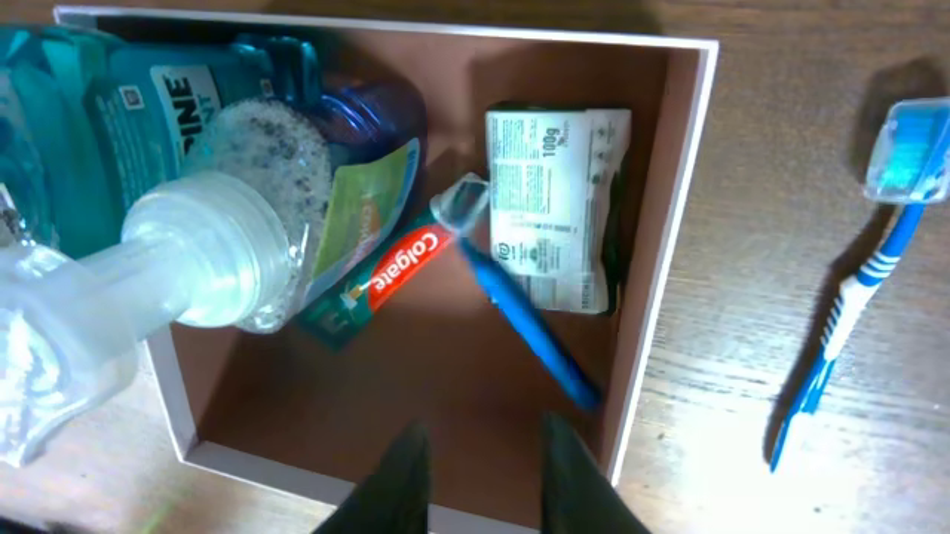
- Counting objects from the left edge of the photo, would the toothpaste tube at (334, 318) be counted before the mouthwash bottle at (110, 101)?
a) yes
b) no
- b) no
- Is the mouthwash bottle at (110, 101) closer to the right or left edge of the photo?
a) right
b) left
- b) left
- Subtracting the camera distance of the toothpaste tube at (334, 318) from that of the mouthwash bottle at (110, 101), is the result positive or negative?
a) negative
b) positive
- a) negative
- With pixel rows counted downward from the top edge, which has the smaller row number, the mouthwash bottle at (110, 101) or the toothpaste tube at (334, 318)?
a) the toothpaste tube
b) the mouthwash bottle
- b) the mouthwash bottle
